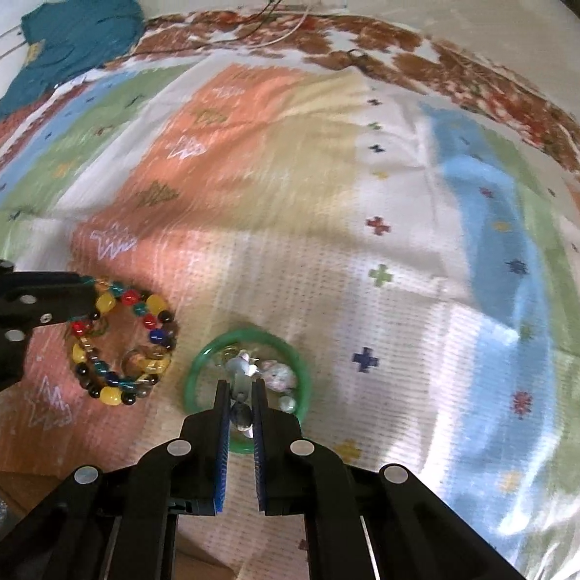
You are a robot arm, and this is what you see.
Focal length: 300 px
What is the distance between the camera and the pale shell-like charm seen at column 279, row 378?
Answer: 17.1 centimeters
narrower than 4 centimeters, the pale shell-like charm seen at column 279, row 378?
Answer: Yep
